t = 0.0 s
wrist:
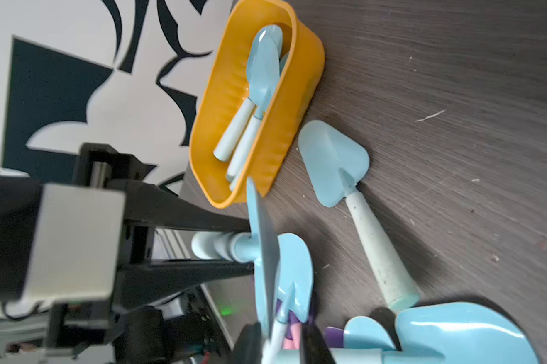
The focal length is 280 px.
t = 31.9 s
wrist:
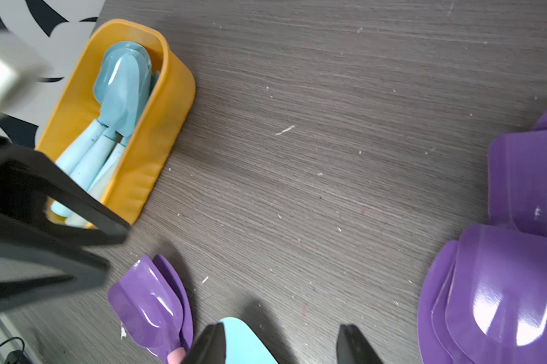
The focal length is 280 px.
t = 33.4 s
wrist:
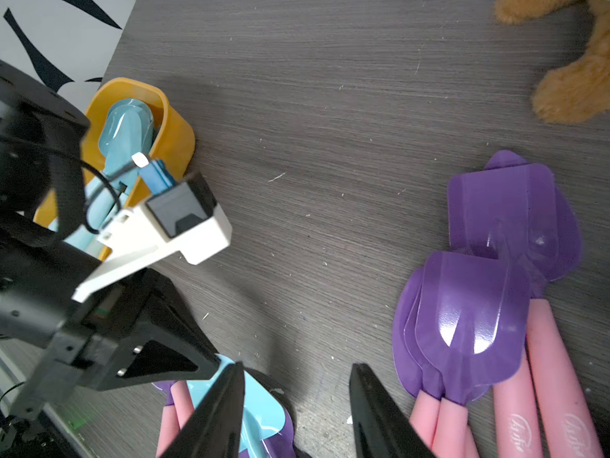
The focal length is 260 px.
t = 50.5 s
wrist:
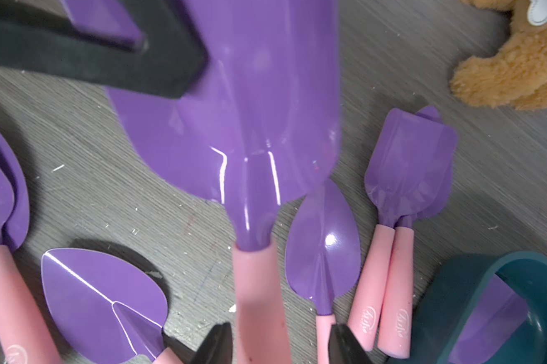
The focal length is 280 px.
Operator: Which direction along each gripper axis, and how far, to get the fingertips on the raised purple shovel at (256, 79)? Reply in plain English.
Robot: To get to the raised purple shovel at (256, 79): 1.0 centimeters to the left, 7.6 centimeters up and 2.3 centimeters forward.
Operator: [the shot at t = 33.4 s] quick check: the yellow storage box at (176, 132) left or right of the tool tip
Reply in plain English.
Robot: The yellow storage box at (176, 132)? left.
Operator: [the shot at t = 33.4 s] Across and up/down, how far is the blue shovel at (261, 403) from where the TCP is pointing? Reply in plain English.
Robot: 3.9 centimeters to the left and 16.4 centimeters down.
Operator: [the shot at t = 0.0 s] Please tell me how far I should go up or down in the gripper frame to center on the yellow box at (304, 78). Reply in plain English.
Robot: Should be 4.3 centimeters up.
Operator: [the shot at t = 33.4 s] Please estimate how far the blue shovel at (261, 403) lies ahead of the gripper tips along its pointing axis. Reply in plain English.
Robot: Roughly 8.9 centimeters ahead of the tips.
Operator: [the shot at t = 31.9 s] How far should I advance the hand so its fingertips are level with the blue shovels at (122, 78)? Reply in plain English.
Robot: Around 29.3 centimeters to go.
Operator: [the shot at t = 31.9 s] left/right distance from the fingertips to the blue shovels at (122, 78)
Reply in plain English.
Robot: Roughly 20.3 centimeters to the left for the blue shovels at (122, 78).
